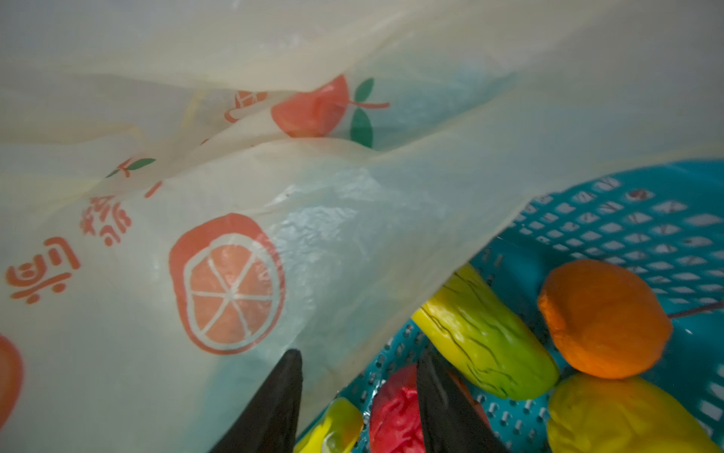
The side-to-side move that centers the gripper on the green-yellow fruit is 2.9 in to the right.
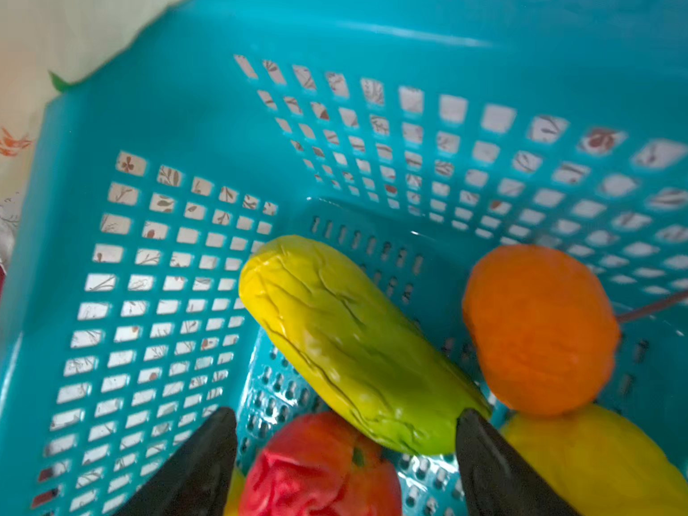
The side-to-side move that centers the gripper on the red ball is 0.4 in to the left.
